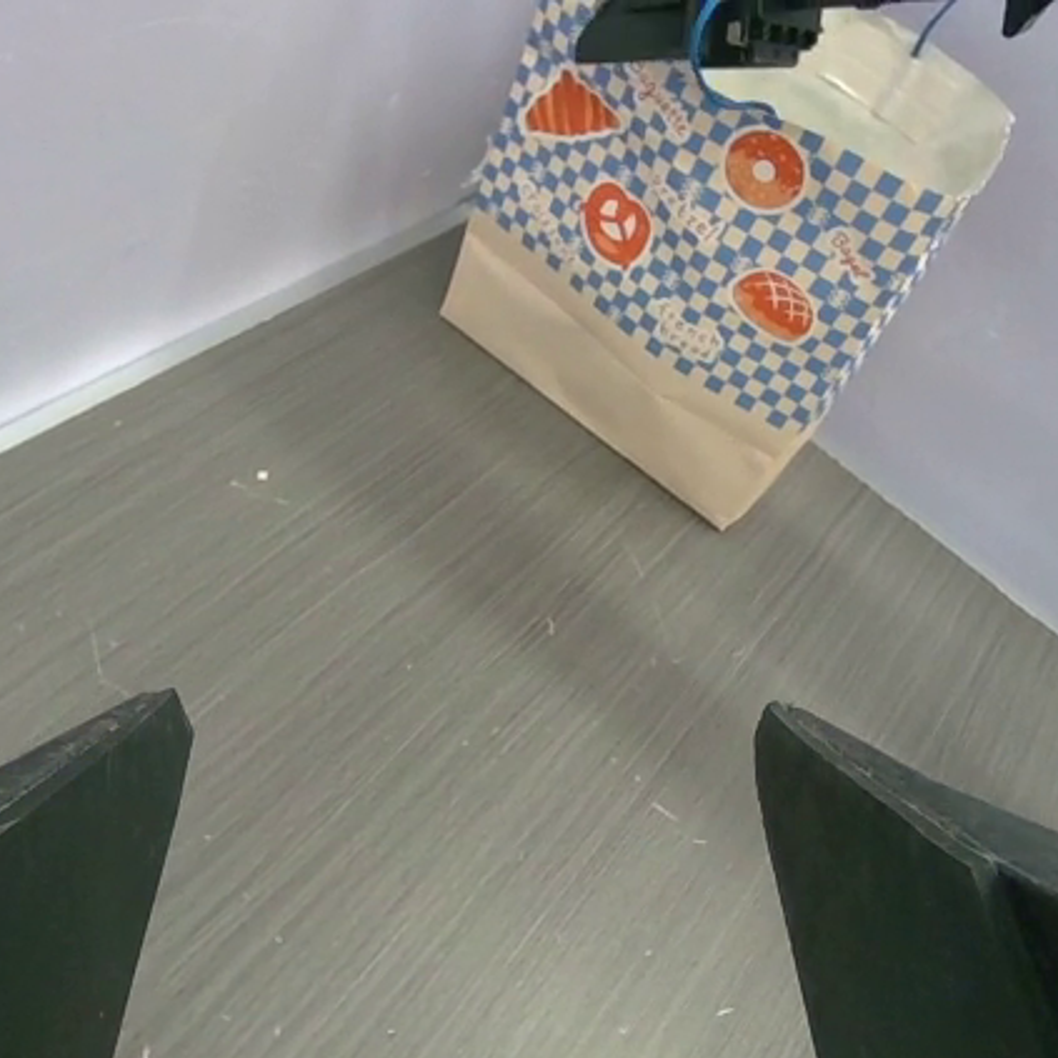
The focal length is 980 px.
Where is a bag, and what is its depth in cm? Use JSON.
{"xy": [684, 263], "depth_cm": 60.8}
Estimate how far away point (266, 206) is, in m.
0.675
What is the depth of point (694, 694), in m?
0.640
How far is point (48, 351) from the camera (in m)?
0.605
